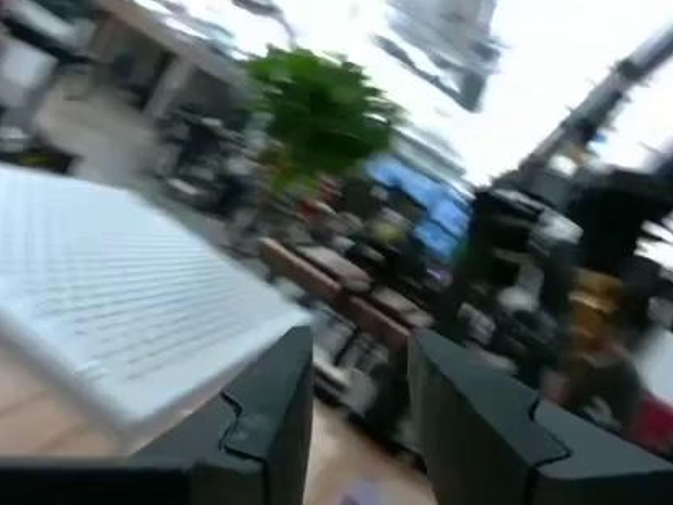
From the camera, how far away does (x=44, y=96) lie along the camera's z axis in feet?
12.432

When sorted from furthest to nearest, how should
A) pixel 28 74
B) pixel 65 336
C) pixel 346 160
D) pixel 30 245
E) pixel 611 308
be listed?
pixel 28 74, pixel 346 160, pixel 611 308, pixel 30 245, pixel 65 336

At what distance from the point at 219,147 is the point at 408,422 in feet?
13.256

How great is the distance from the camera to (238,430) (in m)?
0.065

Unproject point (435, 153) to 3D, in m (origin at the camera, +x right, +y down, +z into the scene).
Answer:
(0.766, -0.763, 4.165)

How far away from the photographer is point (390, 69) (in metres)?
4.205

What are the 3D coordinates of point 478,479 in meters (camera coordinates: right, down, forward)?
(0.019, 0.031, 0.071)

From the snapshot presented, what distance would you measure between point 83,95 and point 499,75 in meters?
3.256

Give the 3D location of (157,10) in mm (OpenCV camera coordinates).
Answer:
(-1516, -2040, 4427)

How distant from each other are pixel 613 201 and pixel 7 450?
1.671 ft

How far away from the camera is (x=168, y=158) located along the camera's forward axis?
4.599 meters

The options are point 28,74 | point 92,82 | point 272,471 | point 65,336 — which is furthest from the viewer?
point 92,82

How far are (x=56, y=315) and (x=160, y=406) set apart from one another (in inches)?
2.85

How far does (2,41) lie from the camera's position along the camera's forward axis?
3.397 metres

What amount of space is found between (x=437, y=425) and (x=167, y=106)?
490.7cm

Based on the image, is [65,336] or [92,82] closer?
[65,336]

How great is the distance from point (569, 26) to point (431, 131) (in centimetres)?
117.0

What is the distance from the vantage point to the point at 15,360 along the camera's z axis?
0.673 feet

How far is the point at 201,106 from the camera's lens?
178.92 inches

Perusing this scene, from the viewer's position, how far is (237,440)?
6.2 centimetres

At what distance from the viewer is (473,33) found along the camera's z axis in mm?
4035

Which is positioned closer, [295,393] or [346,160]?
[295,393]

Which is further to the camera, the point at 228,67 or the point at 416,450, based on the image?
the point at 228,67
